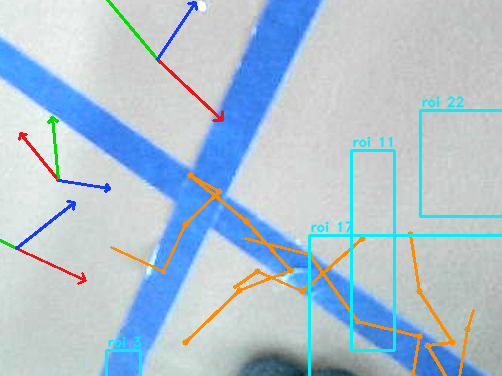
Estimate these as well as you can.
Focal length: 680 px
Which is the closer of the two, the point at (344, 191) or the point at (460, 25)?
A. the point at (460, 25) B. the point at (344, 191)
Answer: A.
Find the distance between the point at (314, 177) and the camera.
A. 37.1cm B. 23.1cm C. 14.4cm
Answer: C.
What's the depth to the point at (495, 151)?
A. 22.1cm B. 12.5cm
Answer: B.
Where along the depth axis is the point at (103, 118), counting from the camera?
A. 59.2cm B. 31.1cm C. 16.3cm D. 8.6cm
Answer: C.
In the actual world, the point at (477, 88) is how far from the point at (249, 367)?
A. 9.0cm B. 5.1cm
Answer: A.
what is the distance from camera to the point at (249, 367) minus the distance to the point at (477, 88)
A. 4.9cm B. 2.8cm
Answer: A.
